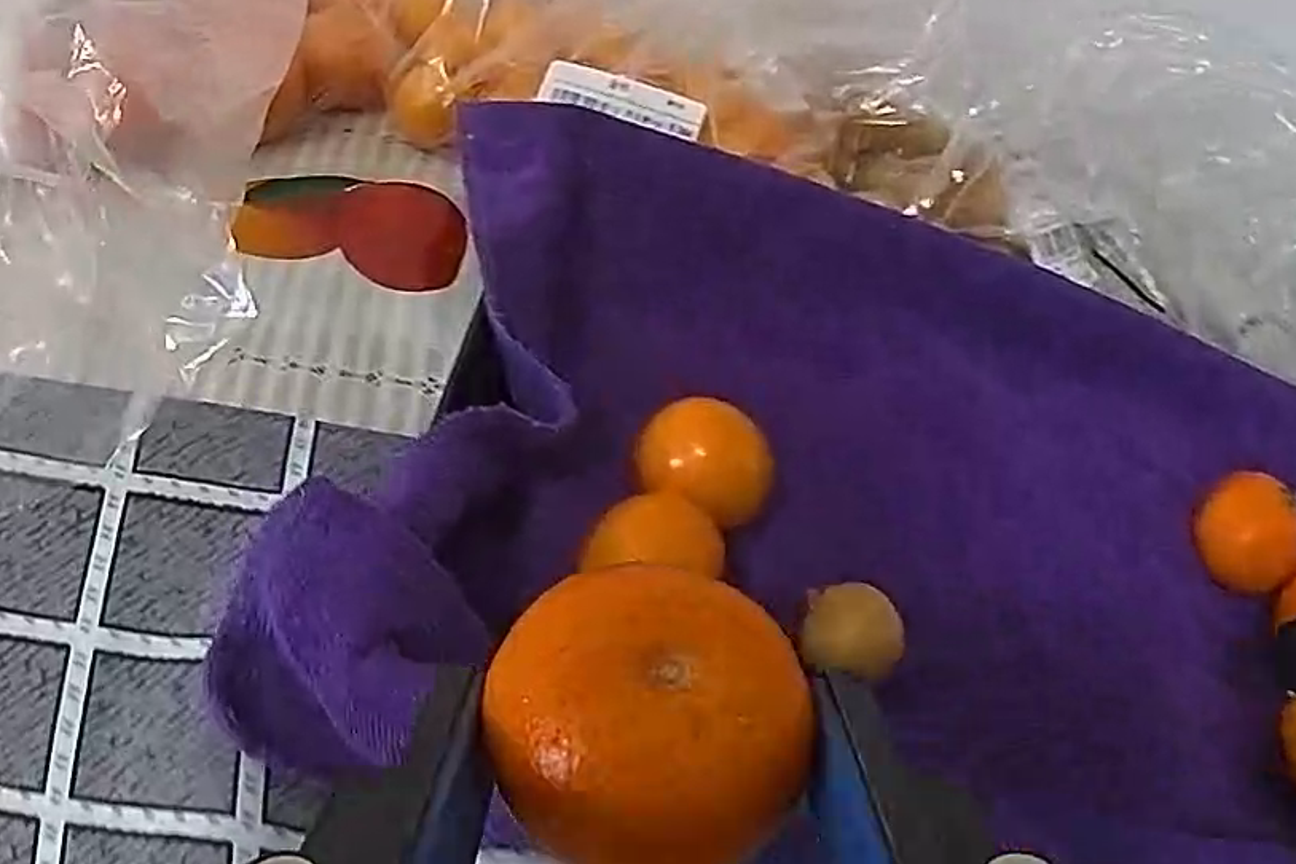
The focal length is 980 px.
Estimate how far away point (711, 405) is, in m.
0.236
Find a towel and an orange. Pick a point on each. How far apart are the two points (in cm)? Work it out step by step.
Towel: pixel (1003, 448), depth ≈ 30.3 cm
Orange: pixel (649, 706), depth ≈ 10.4 cm
Offset across the image ≈ 11.8 cm
Depth offset = 30.3 − 10.4 = 19.9 cm
Total distance = √(offset across the image² + depth offset²) = √(11.8² + 19.9²) = 23.1 cm
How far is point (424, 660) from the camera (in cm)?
17.4
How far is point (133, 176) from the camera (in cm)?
23.0
